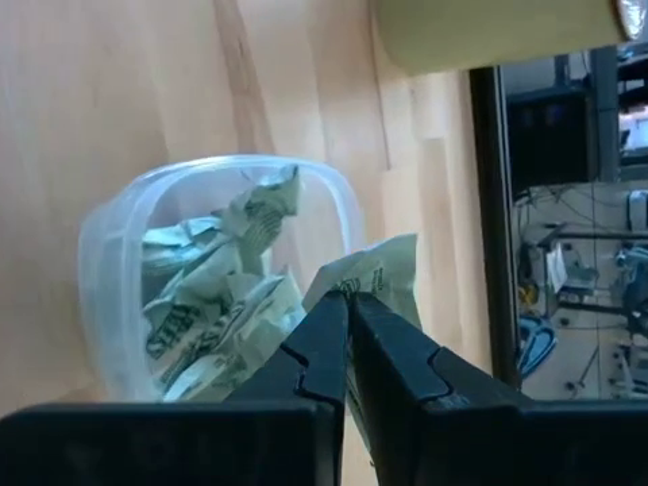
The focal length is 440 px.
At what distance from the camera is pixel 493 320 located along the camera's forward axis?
38.9 cm

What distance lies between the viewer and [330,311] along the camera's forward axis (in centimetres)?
9.3

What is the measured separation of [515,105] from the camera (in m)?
2.415

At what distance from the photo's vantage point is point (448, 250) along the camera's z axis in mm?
330

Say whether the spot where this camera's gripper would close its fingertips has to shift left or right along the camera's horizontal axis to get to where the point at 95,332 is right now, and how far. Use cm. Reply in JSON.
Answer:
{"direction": "left", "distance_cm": 8.1}

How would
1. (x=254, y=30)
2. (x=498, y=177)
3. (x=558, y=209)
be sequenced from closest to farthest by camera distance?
(x=254, y=30) → (x=498, y=177) → (x=558, y=209)

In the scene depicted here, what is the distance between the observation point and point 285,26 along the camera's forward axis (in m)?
0.203

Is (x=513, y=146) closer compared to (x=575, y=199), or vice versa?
(x=513, y=146)

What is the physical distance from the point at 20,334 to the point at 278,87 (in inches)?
5.55

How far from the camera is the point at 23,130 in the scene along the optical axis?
12.7 centimetres

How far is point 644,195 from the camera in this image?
335.1 cm

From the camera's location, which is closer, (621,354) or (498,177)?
(498,177)

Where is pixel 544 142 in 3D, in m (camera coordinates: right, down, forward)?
(1.200, -0.547, 2.389)

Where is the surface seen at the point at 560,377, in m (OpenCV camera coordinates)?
(1.793, 1.016, 3.335)

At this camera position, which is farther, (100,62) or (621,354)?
(621,354)

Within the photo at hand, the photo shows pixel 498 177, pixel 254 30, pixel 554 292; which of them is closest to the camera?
pixel 254 30

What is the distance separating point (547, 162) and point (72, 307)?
266.4 cm

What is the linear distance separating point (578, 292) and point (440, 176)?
3287 mm

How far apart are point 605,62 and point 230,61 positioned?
268.5 centimetres

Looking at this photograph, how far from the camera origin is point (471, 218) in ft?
1.179

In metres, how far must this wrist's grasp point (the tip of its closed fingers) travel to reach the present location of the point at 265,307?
0.030

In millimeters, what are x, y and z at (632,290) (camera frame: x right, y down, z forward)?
(2067, 321, 2950)

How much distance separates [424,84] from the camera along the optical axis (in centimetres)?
29.9

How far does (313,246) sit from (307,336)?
0.140 m

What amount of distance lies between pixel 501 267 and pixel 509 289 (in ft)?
0.070

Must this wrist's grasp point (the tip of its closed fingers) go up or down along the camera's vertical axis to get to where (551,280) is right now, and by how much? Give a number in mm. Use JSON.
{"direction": "down", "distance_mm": 230}

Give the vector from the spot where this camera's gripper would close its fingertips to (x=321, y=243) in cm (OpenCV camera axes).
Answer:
(-1.0, -1.7, 11.4)
